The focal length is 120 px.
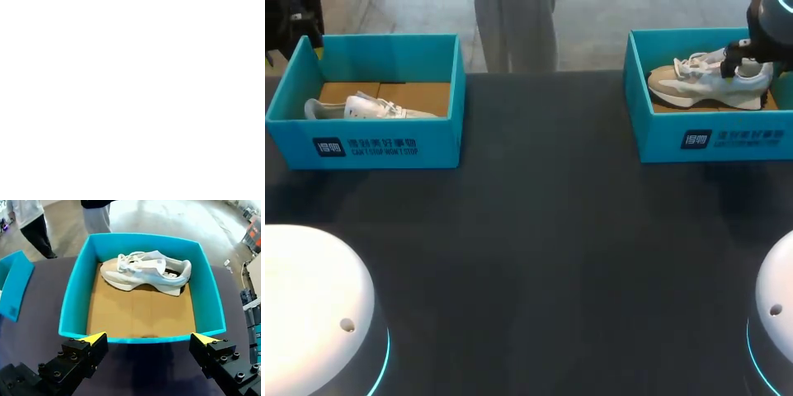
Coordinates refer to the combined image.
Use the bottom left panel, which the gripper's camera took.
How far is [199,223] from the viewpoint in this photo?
2.048 m

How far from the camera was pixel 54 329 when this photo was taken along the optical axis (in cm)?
33.4

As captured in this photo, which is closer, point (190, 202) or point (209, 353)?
point (209, 353)

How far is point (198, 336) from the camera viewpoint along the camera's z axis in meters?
0.093

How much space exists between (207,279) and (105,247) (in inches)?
13.59

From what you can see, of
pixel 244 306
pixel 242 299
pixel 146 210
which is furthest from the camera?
pixel 146 210

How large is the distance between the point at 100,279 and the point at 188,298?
0.323 metres

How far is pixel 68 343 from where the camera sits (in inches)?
3.12

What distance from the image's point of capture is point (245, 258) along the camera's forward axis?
5.374 feet

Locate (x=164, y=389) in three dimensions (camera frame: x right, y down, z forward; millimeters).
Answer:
(88, 282, 260)

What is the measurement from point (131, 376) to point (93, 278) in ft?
1.129

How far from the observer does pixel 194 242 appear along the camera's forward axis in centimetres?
30.8

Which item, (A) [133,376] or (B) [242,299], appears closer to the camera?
(A) [133,376]

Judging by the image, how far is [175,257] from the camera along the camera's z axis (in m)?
0.375

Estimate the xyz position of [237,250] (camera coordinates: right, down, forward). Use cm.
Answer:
(261.0, -119.8, 174.6)

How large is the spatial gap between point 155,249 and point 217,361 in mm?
368

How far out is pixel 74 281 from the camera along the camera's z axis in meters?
0.260
